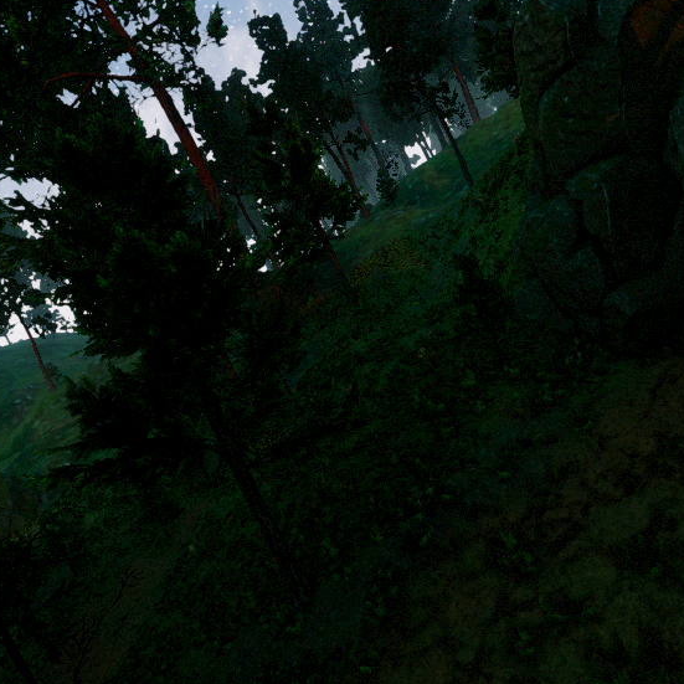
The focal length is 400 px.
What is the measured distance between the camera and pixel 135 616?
15710 mm

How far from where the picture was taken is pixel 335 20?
2950 inches

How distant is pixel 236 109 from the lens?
68055 millimetres

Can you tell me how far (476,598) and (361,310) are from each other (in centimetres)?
2188

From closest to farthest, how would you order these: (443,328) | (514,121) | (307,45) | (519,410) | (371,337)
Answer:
(519,410), (443,328), (371,337), (514,121), (307,45)

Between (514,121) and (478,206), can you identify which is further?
(514,121)

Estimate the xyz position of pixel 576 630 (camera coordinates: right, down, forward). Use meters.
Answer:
(3.48, 4.25, 6.05)

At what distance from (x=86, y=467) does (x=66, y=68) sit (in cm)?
4604

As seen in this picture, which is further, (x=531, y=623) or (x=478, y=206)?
(x=478, y=206)

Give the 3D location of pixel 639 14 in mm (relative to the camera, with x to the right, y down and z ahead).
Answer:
(8908, -9804, 11556)

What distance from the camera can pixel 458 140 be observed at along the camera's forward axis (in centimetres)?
6562

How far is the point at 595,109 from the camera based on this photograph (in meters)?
12.3

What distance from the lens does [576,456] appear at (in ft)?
29.8

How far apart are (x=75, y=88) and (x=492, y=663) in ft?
187

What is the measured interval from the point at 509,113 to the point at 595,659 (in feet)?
236

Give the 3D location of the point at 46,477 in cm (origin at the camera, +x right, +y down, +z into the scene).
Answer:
(-435, 198, 591)

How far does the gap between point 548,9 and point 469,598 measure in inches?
662

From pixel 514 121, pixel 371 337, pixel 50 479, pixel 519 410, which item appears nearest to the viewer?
pixel 50 479

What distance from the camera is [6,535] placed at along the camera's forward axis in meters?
28.9

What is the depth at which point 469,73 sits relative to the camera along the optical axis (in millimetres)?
72077

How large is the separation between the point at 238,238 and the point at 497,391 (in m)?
8.24

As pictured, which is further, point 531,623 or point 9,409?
point 9,409

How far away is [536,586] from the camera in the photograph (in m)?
6.86
